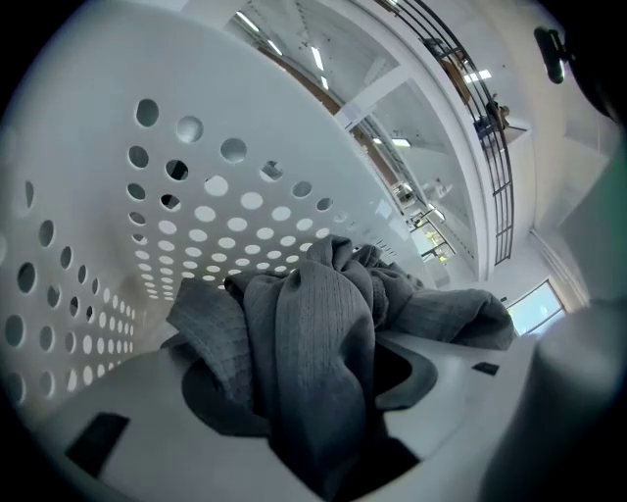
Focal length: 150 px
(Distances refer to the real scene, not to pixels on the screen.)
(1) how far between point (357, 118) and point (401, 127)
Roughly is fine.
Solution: The distance is about 2.5 m.
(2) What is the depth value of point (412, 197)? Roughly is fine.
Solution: 2.3 m, roughly.
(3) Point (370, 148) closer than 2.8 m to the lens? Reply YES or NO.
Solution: NO
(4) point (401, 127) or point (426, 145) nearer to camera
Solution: Point (426, 145) sits closer.
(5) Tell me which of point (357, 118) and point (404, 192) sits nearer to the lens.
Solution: Point (357, 118) is nearer.
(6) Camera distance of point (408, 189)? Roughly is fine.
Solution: Its depth is about 2.3 m.
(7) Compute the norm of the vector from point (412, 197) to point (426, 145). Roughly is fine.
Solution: Best guess: 1.7 m.
